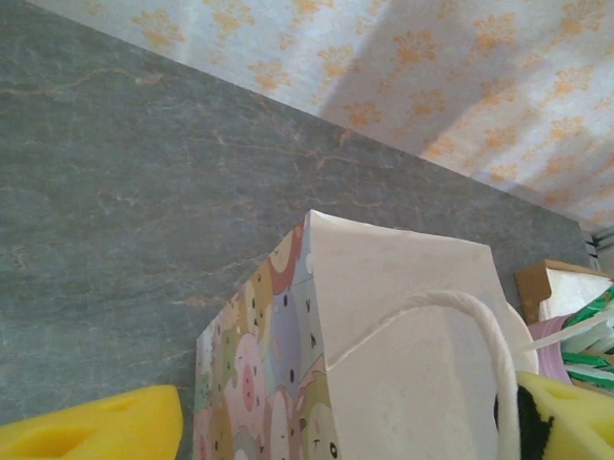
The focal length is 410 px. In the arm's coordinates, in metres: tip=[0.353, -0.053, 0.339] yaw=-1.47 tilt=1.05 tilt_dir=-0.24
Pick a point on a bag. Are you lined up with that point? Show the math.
Bag: pixel (321, 396)
Where the gripper would land if lowered vertically: (144, 447)
Error right in the image: about 0.030 m
Error up in the image: about 0.010 m
Image right, in the arm's axes = (cos(yaw), sin(yaw)) = (cos(-1.47), sin(-1.47)) = (0.101, -0.995)
Image up, in the arm's axes = (-sin(yaw), cos(yaw)) = (0.995, 0.101)
Move = error right * image right + error up * image up = 0.030 * (0.101, -0.995) + 0.010 * (0.995, 0.101) = (0.013, -0.029) m
New position = tip + move = (0.353, -0.053) + (0.013, -0.029) = (0.366, -0.082) m
Distance to move = sqrt(0.013^2 + (-0.029)^2) = 0.032 m
Lined up (within 0.02 m)? 0.032 >= 0.02, so no
